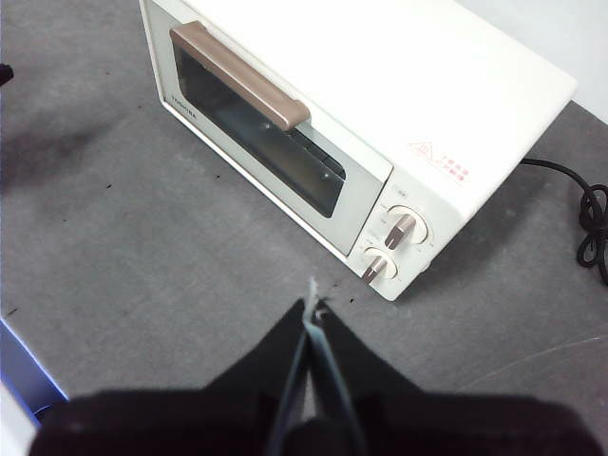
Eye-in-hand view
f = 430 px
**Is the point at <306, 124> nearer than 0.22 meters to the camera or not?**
Nope

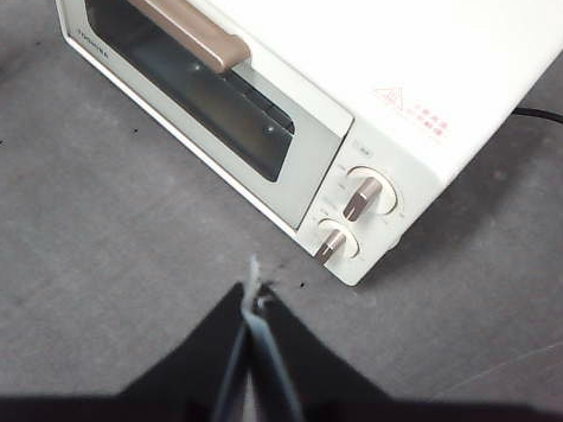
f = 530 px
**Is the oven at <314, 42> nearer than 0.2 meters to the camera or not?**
Nope

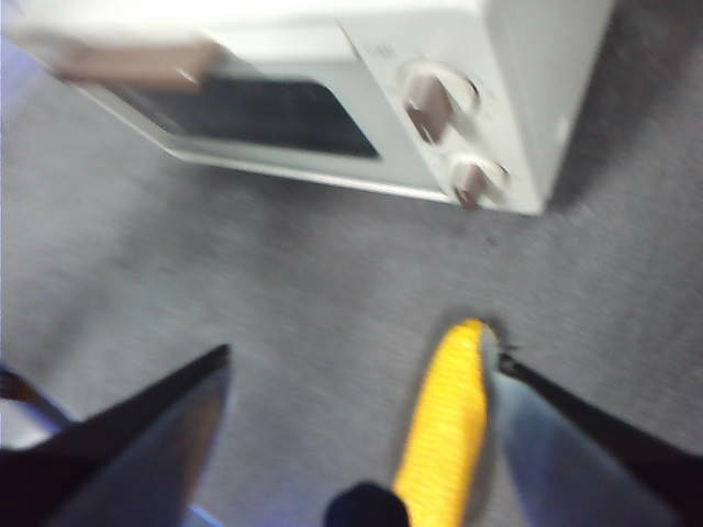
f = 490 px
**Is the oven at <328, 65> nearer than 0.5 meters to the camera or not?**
Yep

